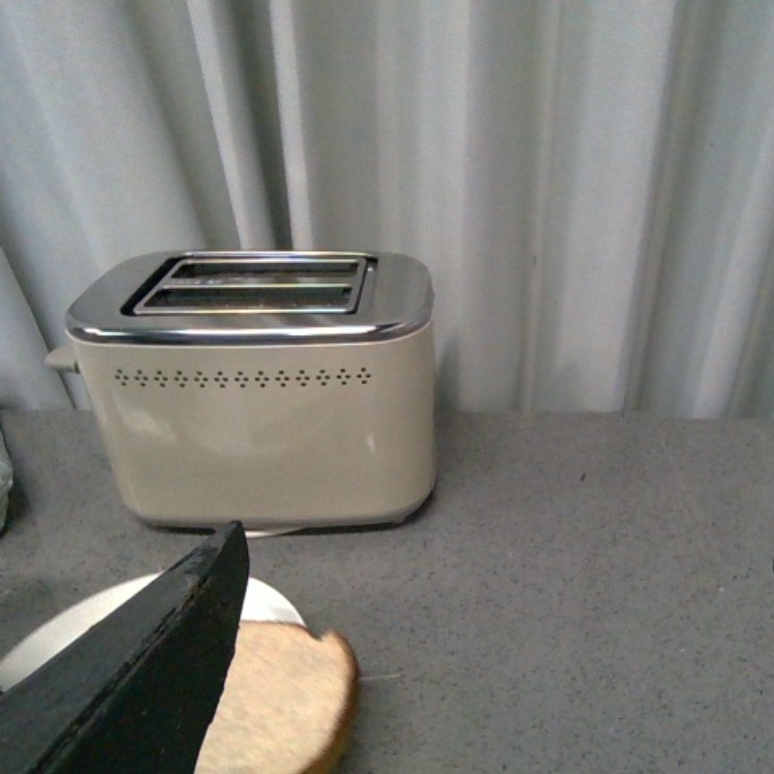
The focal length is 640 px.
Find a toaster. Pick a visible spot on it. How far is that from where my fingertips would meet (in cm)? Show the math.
Where the fingertips would meet: at (496, 539), depth ≈ 10.0 cm
Toaster: at (260, 389), depth ≈ 42.8 cm
Ahead = object depth − fingertip depth = 42.8 − 10.0 = 32.8 cm
Right of the fingertips ≈ -13.2 cm
Down from the fingertips ≈ -2.6 cm
Distance = √(ahead² + right² + down²) = √(32.8² + (-13.2)² + (-2.6)²) = 35.5 cm
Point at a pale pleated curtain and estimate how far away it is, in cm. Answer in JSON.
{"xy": [653, 195], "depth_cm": 55.8}
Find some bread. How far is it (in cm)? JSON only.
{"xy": [276, 700], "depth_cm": 33.6}
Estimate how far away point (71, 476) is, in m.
0.573
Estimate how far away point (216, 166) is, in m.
0.570
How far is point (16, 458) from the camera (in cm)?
59.8
